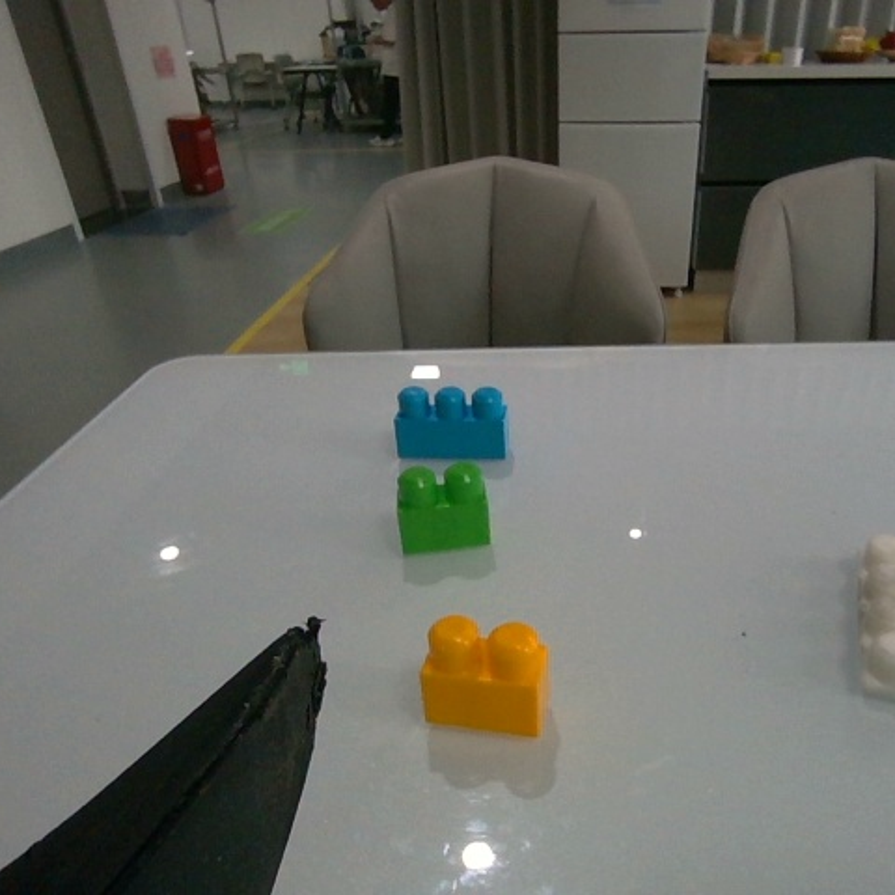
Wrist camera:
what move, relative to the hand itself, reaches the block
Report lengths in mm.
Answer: Left 35mm, down 219mm, forward 198mm.
